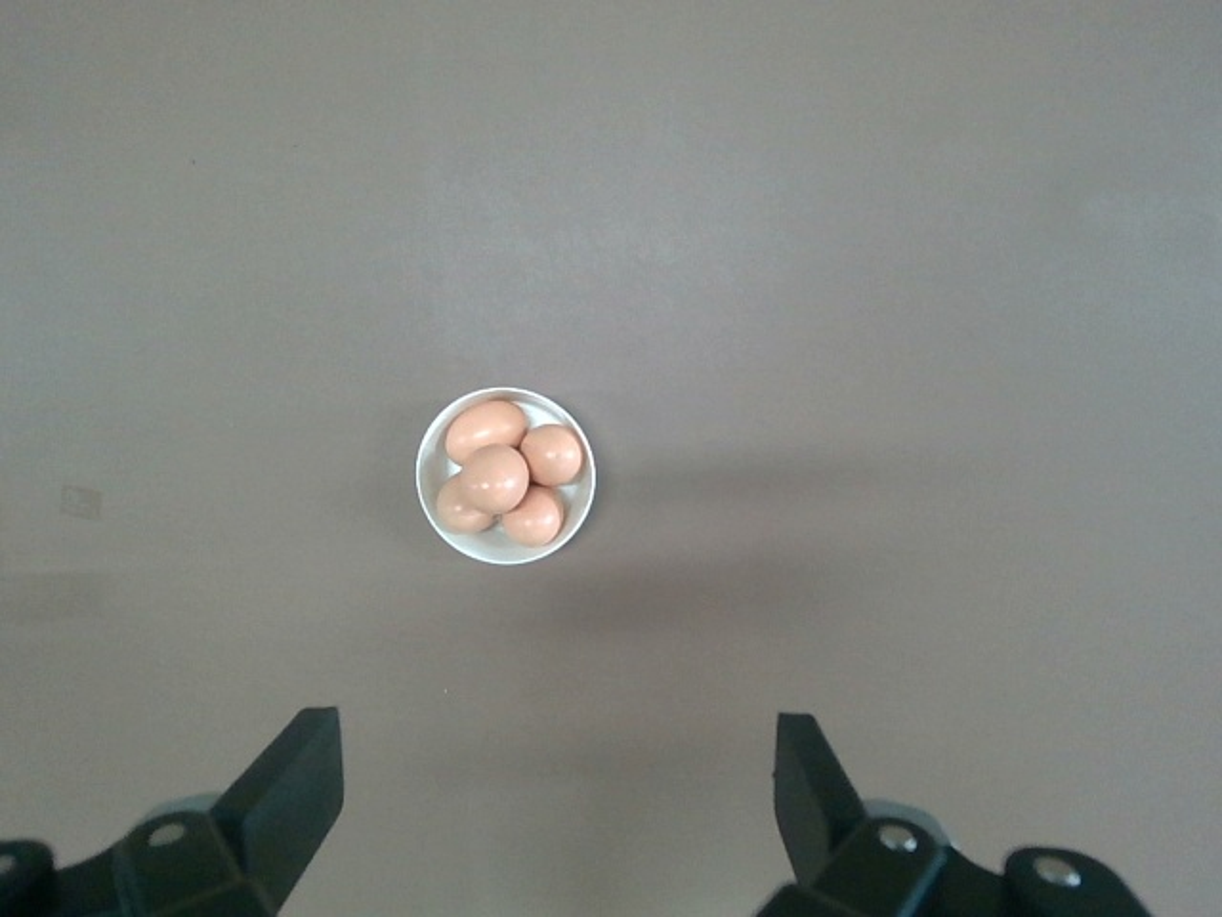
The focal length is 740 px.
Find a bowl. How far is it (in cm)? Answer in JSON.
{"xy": [489, 545], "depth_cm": 50.2}
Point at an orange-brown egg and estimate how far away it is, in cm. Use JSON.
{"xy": [493, 478], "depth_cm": 46.3}
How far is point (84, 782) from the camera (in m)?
0.573
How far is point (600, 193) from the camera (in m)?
0.507
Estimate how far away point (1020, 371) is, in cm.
52.1
